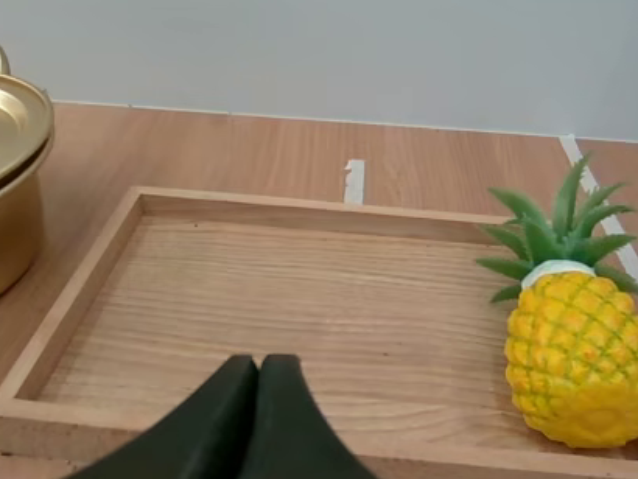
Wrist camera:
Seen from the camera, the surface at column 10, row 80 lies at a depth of 34.1 centimeters.
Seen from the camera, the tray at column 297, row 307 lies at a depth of 29.8 centimeters.
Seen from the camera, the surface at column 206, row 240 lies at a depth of 33.8 centimeters.
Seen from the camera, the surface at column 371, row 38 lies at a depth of 43.2 centimeters.
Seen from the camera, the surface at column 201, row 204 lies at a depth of 34.6 centimeters.
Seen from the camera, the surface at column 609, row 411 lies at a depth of 20.9 centimeters.
